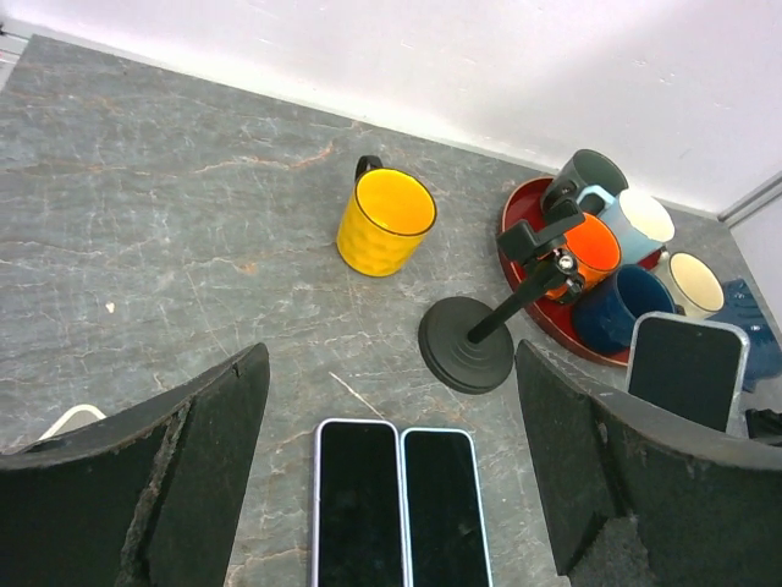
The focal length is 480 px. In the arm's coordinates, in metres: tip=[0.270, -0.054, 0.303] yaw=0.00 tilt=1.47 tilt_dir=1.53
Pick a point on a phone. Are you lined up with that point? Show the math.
Phone: at (444, 510)
Going straight down, the gripper lands at: (265, 510)
Error right in the image ~ 0.152 m
Error up in the image ~ 0.006 m
Image right, in the arm's axes = (cos(yaw), sin(yaw)) = (cos(0.00), sin(0.00)) = (1.000, 0.000)
Image up, in the arm's axes = (-sin(yaw), cos(yaw)) = (0.000, 1.000)
Move = error right * image right + error up * image up = 0.152 * (1.000, 0.000) + 0.006 * (0.000, 1.000) = (0.152, 0.006) m
New position = tip + move = (0.270, -0.054) + (0.152, 0.006) = (0.422, -0.048) m
Distance to move = sqrt(0.152**2 + 0.006**2) = 0.152 m
Lined up (within 0.02 m)? 0.152 >= 0.02, so no
